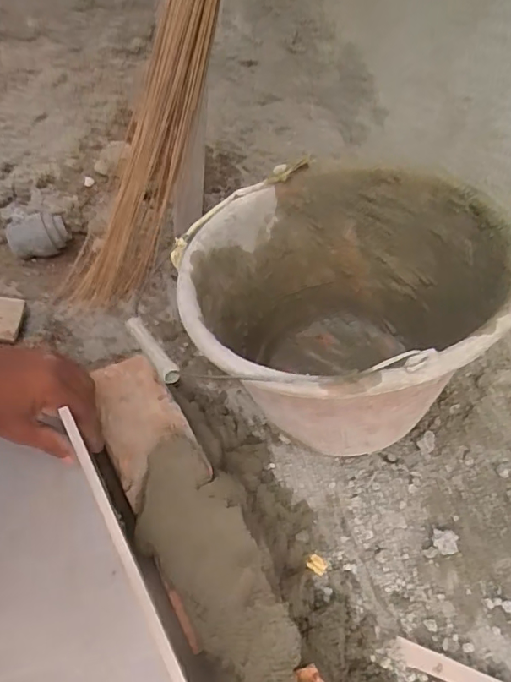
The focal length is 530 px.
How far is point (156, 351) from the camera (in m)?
0.424
